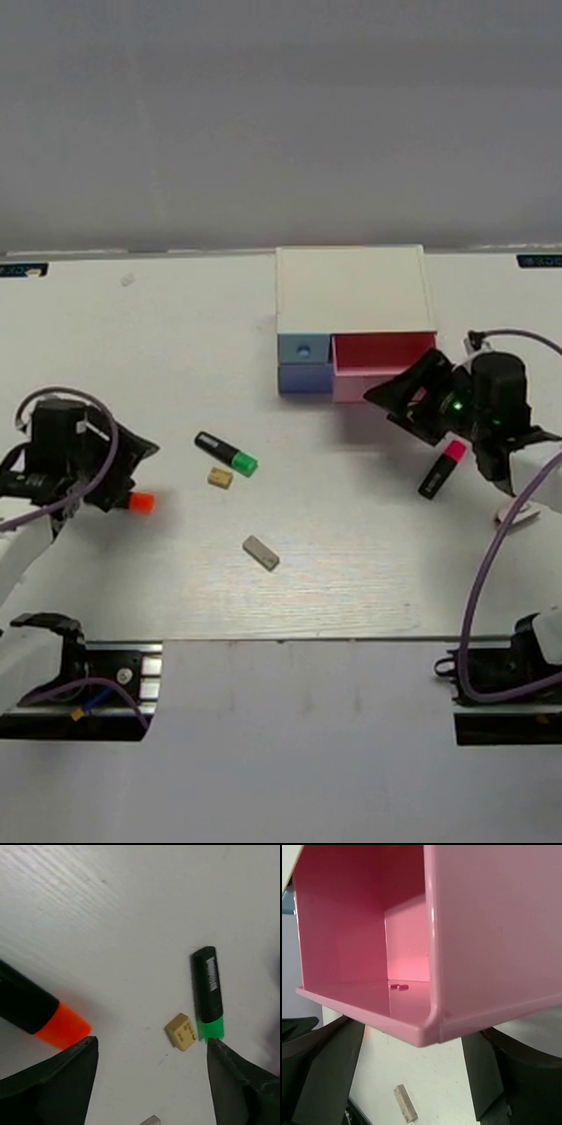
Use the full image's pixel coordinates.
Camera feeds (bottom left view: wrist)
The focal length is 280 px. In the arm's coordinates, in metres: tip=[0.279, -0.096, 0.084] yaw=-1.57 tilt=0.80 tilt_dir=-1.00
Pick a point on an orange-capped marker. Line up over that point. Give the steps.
Orange-capped marker: at (12, 1000)
Where the gripper would land: (89, 1000)
Offset right in the image: about -0.050 m
Offset up in the image: about 0.021 m
Image right, in the arm's axes = (cos(yaw), sin(yaw)) = (cos(-1.57), sin(-1.57)) = (0.001, -1.000)
Image up, in the arm's axes = (-sin(yaw), cos(yaw)) = (1.000, 0.001)
Move = offset right * image right + offset up * image up = -0.050 * (0.001, -1.000) + 0.021 * (1.000, 0.001) = (0.021, 0.050) m
New position = tip + move = (0.279, -0.096) + (0.021, 0.050) = (0.300, -0.046) m
Distance to move = sqrt(0.021^2 + 0.050^2) = 0.054 m
Lined up before moving (within 0.02 m)? 0.054 >= 0.02, so no
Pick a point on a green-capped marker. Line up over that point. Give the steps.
Green-capped marker: at (208, 992)
Where the gripper would land: (89, 1000)
Offset right in the image: about 0.111 m
Offset up in the image: about -0.019 m (as if seen from straight overhead; perspective puts the point's pixel above the landing spot)
Image right, in the arm's axes = (cos(yaw), sin(yaw)) = (cos(-1.57), sin(-1.57)) = (0.001, -1.000)
Image up, in the arm's axes = (-sin(yaw), cos(yaw)) = (1.000, 0.001)
Move = offset right * image right + offset up * image up = 0.111 * (0.001, -1.000) + (-0.019) * (1.000, 0.001) = (-0.019, -0.111) m
New position = tip + move = (0.279, -0.096) + (-0.019, -0.111) = (0.260, -0.207) m
Distance to move = sqrt((-0.019)^2 + (-0.111)^2) = 0.113 m
Lined up before moving (within 0.02 m)? 0.113 >= 0.02, so no
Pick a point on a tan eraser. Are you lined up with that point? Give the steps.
Tan eraser: at (182, 1030)
Where the gripper would land: (89, 1000)
Offset right in the image: about 0.081 m
Offset up in the image: about -0.051 m
Image right, in the arm's axes = (cos(yaw), sin(yaw)) = (cos(-1.57), sin(-1.57)) = (0.001, -1.000)
Image up, in the arm's axes = (-sin(yaw), cos(yaw)) = (1.000, 0.001)
Move = offset right * image right + offset up * image up = 0.081 * (0.001, -1.000) + (-0.051) * (1.000, 0.001) = (-0.051, -0.081) m
New position = tip + move = (0.279, -0.096) + (-0.051, -0.081) = (0.228, -0.177) m
Distance to move = sqrt((-0.051)^2 + (-0.081)^2) = 0.096 m
Lined up (within 0.02 m)? 0.096 >= 0.02, so no
